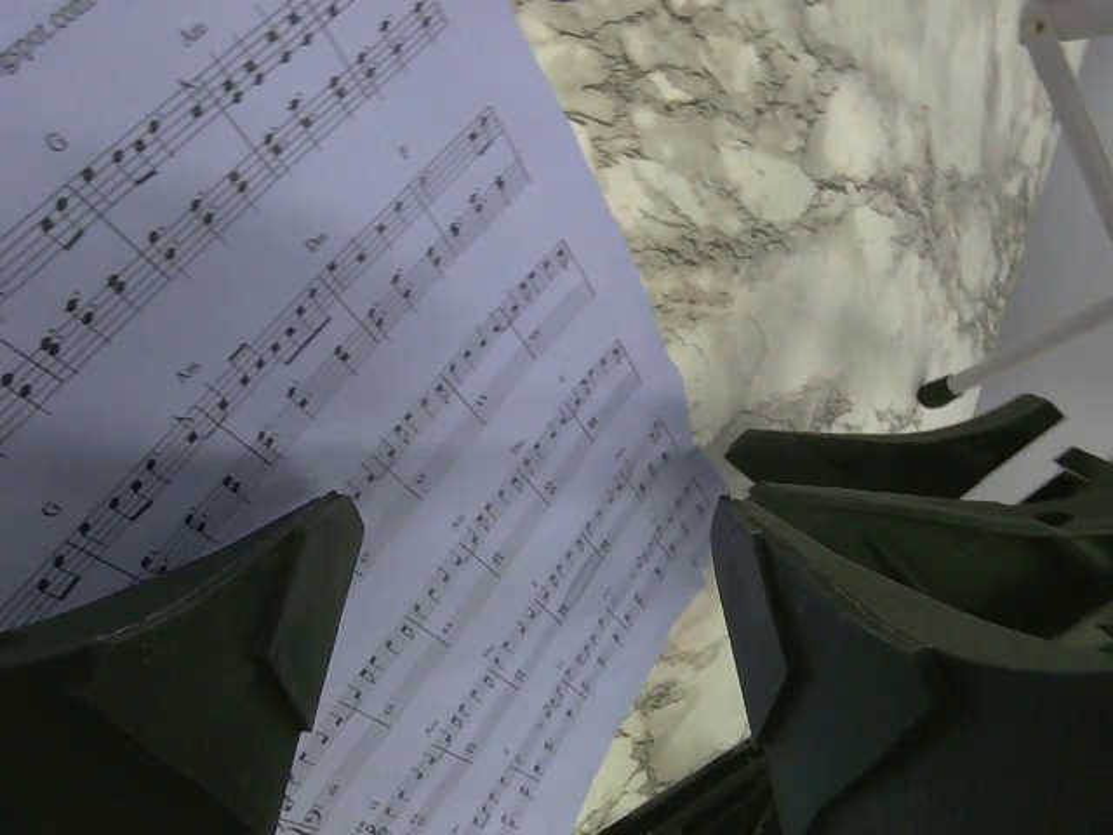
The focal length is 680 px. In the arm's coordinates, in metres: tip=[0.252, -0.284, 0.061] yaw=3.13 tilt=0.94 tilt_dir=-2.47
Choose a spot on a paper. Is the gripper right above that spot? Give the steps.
Paper: at (315, 256)
Going straight down, the gripper lands at: (413, 459)
Offset right in the image ~ -0.021 m
Offset up in the image ~ 0.054 m
Image right, in the arm's axes = (cos(yaw), sin(yaw)) = (cos(3.13), sin(3.13)) = (-1.000, 0.012)
Image up, in the arm's axes = (-sin(yaw), cos(yaw)) = (-0.012, -1.000)
Move = offset right * image right + offset up * image up = -0.021 * (-1.000, 0.012) + 0.054 * (-0.012, -1.000) = (0.020, -0.054) m
Goal = tip + move = (0.252, -0.284) + (0.020, -0.054) = (0.272, -0.338) m
Distance to move = sqrt(0.020**2 + (-0.054)**2) = 0.058 m
Lined up (within 0.02 m)? 0.058 >= 0.02, so no
